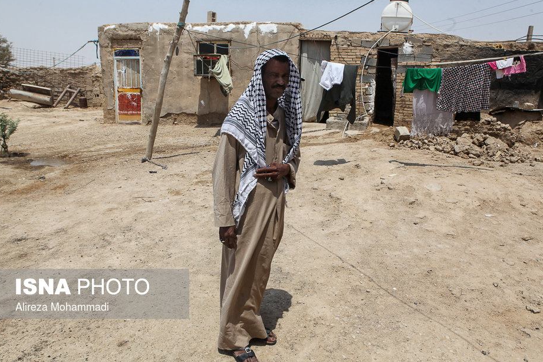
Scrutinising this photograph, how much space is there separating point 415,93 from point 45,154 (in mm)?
8285

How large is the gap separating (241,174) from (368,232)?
2.77 meters

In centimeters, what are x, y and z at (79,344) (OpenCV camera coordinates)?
(-123, 105, 253)

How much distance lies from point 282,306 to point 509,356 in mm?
1527

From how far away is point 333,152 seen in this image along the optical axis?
791 cm

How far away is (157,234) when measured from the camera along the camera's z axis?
442cm

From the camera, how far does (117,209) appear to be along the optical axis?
521 centimetres

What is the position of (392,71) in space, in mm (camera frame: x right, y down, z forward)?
(3408, -3083, 10929)

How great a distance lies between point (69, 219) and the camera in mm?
4900

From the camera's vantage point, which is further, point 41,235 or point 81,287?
point 41,235

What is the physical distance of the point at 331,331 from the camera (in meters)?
2.68

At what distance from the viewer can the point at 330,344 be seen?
2.55m

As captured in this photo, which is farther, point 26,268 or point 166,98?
point 166,98

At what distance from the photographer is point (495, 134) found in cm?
841

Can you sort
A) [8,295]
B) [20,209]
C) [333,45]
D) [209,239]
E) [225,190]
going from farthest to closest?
[333,45]
[20,209]
[209,239]
[8,295]
[225,190]

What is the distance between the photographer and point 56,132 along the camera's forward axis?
11.8 m

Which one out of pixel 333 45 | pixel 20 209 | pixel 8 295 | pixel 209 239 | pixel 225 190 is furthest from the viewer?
pixel 333 45

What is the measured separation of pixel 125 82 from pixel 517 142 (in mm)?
11656

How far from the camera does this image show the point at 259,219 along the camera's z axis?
2.19m

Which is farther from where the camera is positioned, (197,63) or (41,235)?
(197,63)

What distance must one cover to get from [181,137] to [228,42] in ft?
11.9

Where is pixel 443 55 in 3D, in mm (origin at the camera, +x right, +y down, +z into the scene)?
(4574, -3344, 10275)

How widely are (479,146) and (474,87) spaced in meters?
1.24
